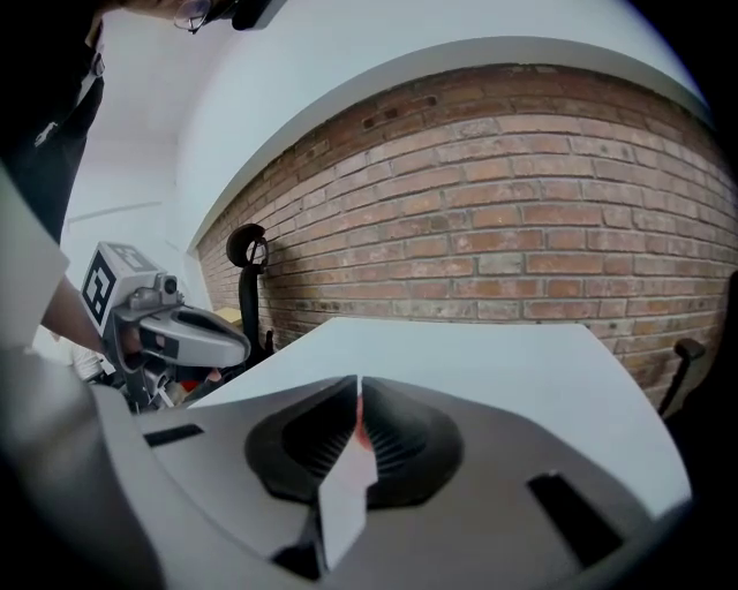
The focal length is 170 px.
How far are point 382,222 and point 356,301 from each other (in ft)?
0.84

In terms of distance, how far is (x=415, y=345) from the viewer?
13.30 inches

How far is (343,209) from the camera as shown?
482mm

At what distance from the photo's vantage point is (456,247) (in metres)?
0.37

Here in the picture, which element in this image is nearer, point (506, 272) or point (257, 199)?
point (506, 272)

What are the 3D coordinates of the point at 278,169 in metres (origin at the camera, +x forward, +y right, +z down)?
(0.552, -0.343, -0.483)

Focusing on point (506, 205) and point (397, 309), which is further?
point (397, 309)

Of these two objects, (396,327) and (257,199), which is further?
(257,199)

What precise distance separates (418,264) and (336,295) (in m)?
0.30

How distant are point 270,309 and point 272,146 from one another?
0.74m

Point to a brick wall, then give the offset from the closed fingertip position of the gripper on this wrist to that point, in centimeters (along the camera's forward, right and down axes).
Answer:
[519,229], offset (18.7, 33.7, -19.2)

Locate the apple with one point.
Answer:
(361, 429)

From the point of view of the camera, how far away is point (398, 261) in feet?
1.49

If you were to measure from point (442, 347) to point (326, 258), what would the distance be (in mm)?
437

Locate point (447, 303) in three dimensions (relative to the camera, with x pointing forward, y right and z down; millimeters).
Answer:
(423, 209, 25)

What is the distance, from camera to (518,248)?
0.30 metres

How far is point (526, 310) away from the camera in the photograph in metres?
0.33

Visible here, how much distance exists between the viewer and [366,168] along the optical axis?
41.1 centimetres

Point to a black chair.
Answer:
[247, 249]

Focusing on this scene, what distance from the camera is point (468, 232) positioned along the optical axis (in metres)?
0.35
